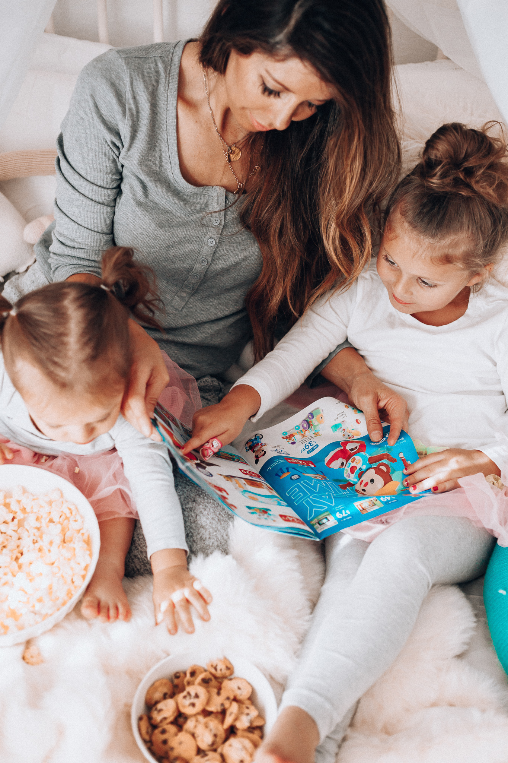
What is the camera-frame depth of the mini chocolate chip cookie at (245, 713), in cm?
64.7
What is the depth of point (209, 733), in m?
0.628
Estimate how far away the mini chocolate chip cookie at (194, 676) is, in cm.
68.8
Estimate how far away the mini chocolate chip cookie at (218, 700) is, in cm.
65.4
